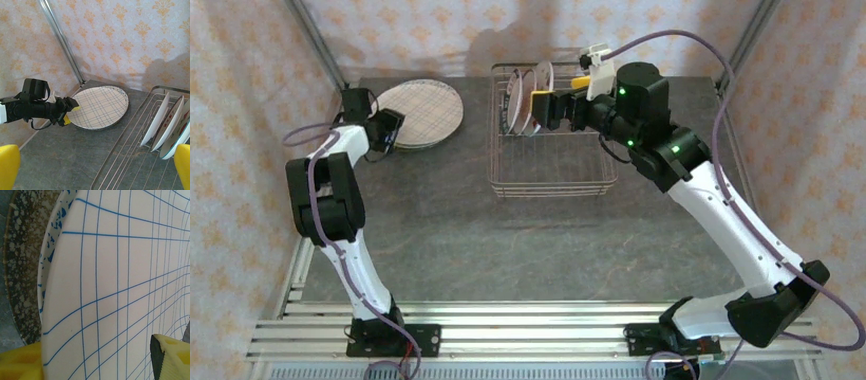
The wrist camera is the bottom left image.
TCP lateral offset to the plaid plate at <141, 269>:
Right 0.032 m
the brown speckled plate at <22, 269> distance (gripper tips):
0.071 m
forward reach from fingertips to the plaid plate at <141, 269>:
0.079 m
